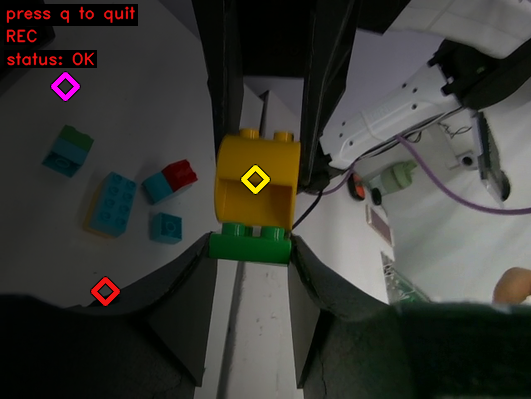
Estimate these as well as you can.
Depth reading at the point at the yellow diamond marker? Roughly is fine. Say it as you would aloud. Twelve centimetres.
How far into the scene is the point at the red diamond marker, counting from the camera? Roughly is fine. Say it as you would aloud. Thirty-three centimetres.
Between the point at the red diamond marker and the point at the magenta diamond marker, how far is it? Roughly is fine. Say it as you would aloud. Twenty-five centimetres.
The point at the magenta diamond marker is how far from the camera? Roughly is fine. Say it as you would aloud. Thirty-nine centimetres.
